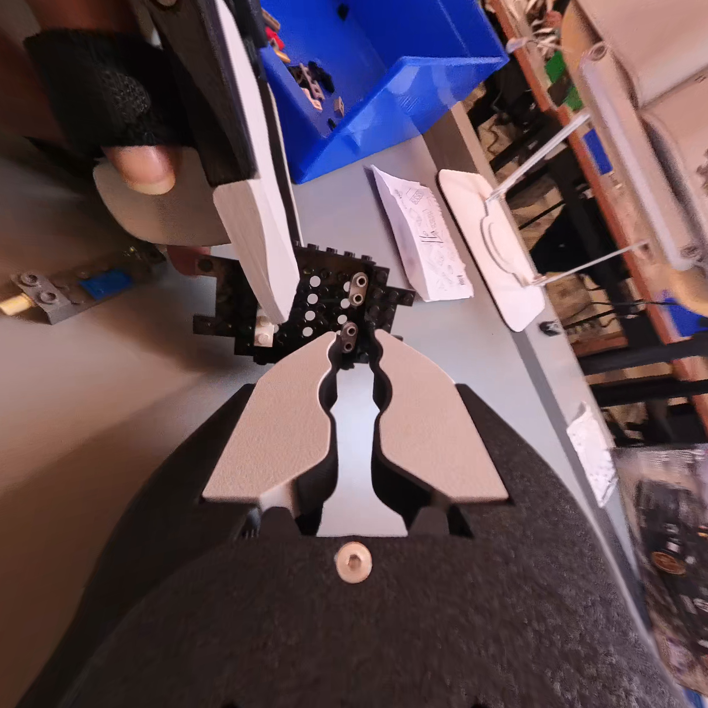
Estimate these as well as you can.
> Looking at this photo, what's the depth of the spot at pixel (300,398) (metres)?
0.089
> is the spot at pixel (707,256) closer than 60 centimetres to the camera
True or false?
true
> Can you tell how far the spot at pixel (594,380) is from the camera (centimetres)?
268.7
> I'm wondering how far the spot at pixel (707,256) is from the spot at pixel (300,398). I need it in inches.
14.5
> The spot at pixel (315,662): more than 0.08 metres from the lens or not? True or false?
false
